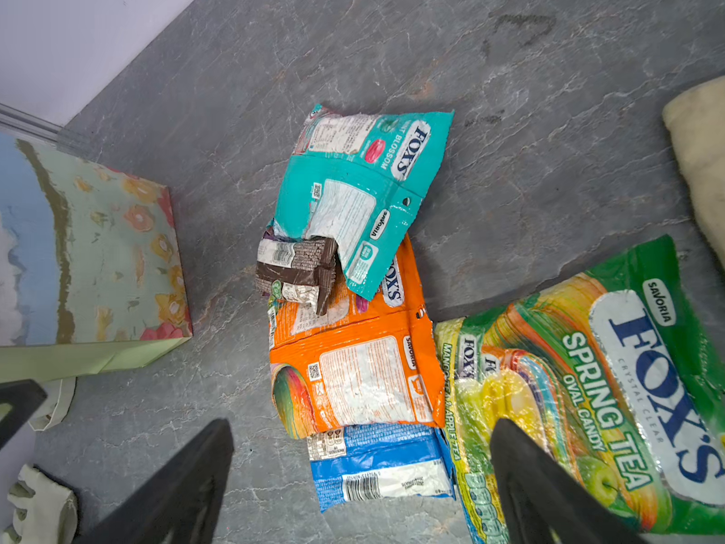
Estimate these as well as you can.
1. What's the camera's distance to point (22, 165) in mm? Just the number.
287
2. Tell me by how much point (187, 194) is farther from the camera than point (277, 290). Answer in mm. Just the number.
142
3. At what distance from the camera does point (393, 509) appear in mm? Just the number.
239
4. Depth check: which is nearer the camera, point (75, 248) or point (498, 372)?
point (498, 372)
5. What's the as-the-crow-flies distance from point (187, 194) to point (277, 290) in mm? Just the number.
244
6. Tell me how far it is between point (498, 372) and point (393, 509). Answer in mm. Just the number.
140
